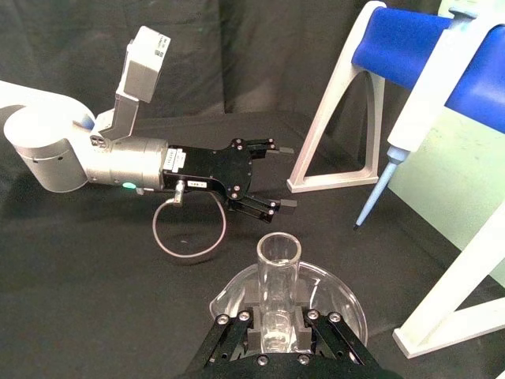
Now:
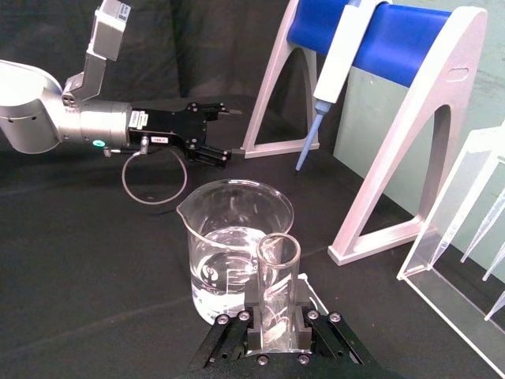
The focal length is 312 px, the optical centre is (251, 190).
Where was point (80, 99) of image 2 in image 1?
[110, 140]
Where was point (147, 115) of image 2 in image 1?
[184, 154]
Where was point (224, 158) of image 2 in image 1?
[271, 211]
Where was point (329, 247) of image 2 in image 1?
[395, 330]
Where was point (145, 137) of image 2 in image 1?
[181, 182]
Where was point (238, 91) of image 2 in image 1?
[289, 108]
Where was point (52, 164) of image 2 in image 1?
[85, 191]
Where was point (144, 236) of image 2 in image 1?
[173, 294]
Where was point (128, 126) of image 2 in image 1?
[162, 168]
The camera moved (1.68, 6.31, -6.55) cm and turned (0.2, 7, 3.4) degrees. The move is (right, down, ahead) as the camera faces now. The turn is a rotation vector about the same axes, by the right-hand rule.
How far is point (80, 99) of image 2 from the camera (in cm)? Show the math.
Same point in image 1: (110, 140)
Lens distortion: small
Without the rotation = (110, 140) rotated by (-0.2, -7, -3.4) degrees = (58, 148)
Disparity in y = 148 - 99 = 49 px
Pixels from centre = 148 - 190 = -42 px
Depth = (focal length · move down - pixels from centre · move ahead) / disparity = (312 · 6.31 - (-42) · (-6.55)) / 49 = (1968.72 - 275.1) / 49 = 1693.62 / 49 = 34.6 cm
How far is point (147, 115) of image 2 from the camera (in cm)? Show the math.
Same point in image 1: (184, 154)
Lens distortion: small
Without the rotation = (184, 154) rotated by (-0.2, -7, -3.4) degrees = (141, 159)
Disparity in y = 159 - 115 = 44 px
Pixels from centre = 159 - 190 = -31 px
Depth = (focal length · move down - pixels from centre · move ahead) / disparity = (312 · 6.31 - (-31) · (-6.55)) / 44 = (1968.72 - 203.05) / 44 = 1765.67 / 44 = 40.1 cm
